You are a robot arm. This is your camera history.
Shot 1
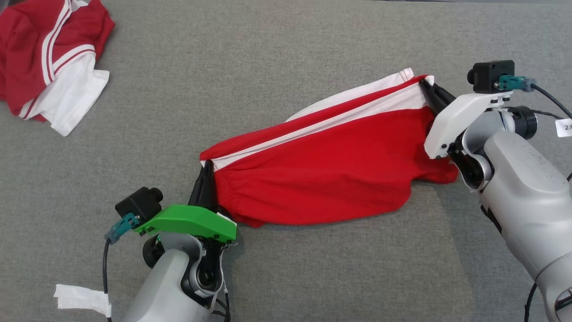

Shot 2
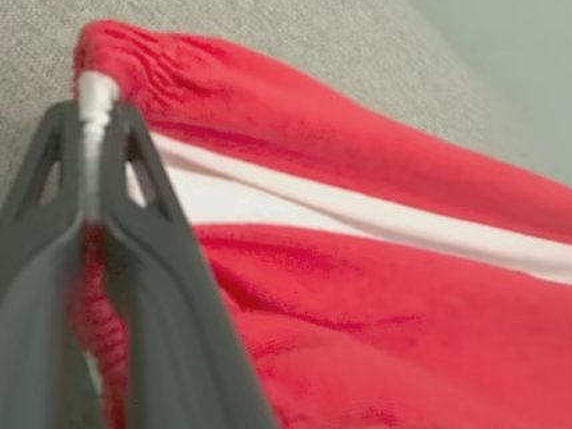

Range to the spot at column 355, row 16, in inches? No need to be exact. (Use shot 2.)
11

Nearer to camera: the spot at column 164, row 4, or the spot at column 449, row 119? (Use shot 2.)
spot at column 164, row 4

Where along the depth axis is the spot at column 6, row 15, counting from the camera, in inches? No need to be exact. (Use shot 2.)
5

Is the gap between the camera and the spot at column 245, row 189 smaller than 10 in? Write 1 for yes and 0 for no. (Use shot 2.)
1

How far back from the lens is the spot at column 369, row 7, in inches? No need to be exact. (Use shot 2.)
12

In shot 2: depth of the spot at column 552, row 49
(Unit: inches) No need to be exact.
31

